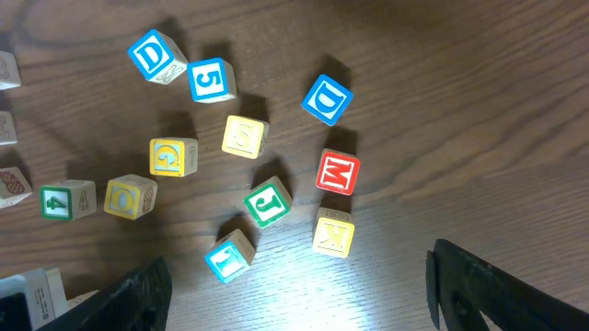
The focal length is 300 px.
The sideways direction that takes the gripper toward the blue-lettered cube at (328,99) is right.
The gripper backs away from the yellow cube at (246,130) by moving to the right.
